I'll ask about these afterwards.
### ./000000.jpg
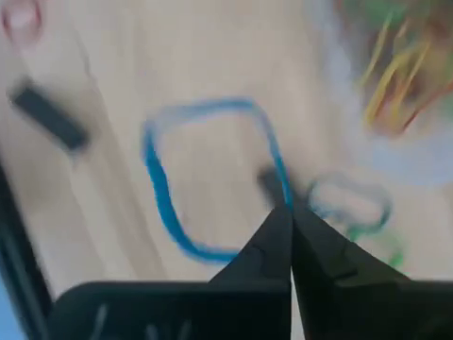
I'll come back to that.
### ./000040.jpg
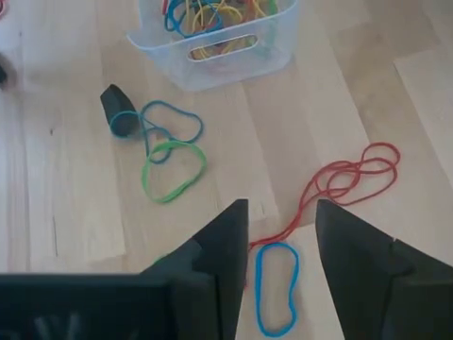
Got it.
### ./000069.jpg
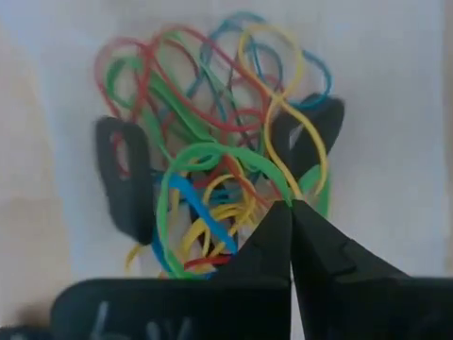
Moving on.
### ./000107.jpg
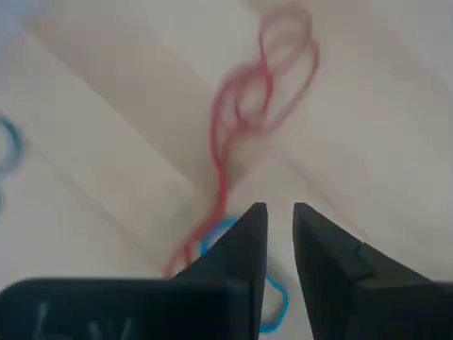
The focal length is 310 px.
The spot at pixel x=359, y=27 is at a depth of 16.6 cm.
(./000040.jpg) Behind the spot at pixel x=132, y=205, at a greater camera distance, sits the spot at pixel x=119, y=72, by 4.6 cm.
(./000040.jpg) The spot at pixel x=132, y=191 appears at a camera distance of 29.3 cm.
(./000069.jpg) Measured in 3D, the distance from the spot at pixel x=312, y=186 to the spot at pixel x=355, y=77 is 7.6 cm.
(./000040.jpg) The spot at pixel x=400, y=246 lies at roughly 6.8 cm from the camera.
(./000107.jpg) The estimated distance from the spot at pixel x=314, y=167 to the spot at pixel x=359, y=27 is 8.3 cm.
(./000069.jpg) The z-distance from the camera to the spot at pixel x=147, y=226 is 14.7 cm.
